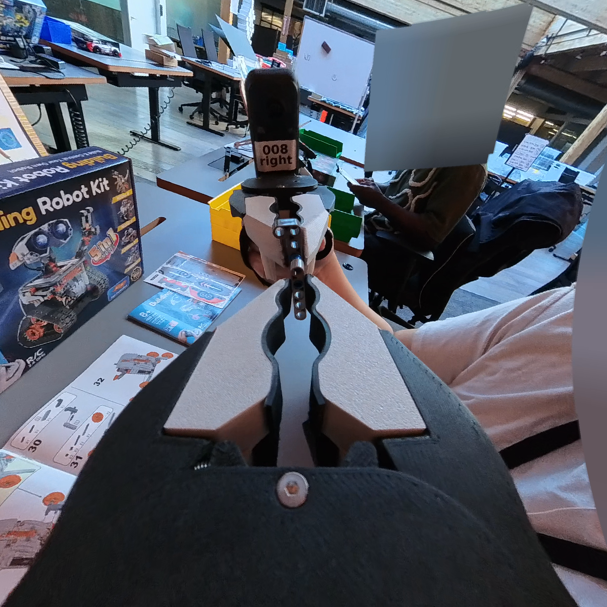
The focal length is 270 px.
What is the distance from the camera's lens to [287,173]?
0.273 metres

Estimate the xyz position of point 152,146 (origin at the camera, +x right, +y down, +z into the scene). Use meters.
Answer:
(-1.677, -1.761, 2.945)

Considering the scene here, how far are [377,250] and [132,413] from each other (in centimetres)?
119.0

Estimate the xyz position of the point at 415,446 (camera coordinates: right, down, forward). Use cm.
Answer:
(2.6, 3.3, 6.1)

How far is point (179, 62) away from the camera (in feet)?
11.662

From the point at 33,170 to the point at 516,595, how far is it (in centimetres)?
47.2

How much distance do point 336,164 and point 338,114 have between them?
288.4 cm

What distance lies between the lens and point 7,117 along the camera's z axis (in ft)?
1.155

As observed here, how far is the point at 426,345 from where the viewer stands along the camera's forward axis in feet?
1.217

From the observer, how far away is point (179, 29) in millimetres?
3671

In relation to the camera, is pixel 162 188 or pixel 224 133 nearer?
pixel 162 188

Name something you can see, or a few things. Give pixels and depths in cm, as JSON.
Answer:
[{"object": "dark blue kit box", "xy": [59, 233], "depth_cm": 32.4}, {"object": "sticker sheet", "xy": [194, 278], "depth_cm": 57.3}]

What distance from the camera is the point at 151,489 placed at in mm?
50

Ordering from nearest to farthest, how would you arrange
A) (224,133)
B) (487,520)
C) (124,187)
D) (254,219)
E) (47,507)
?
(487,520) < (254,219) < (47,507) < (124,187) < (224,133)

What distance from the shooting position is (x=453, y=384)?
33.6 cm

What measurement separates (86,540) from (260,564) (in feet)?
0.106

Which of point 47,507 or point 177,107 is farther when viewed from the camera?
point 177,107

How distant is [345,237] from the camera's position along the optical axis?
2.994 feet
